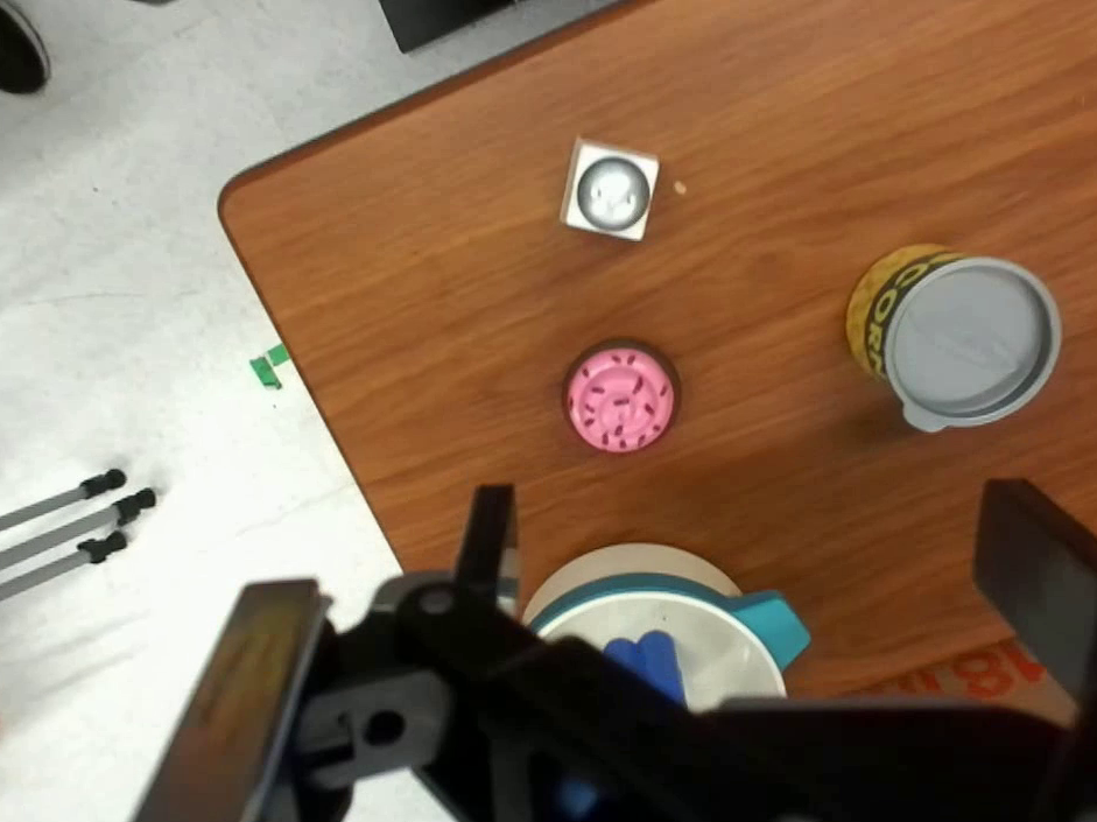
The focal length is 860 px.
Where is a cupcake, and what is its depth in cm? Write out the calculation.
Position in the image: (621, 398)
Endpoints: (608, 347), (633, 451)
Size in the image = √((633 − 608)² + (451 − 347)²) = 107 px
Actual size ≈ 4.5 cm
Depth = focal length × actual size / size in the image = 860 × 4.5 / 107 = 36.2 cm
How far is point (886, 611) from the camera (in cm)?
41.5
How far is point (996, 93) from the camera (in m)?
0.348
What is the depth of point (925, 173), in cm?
35.8
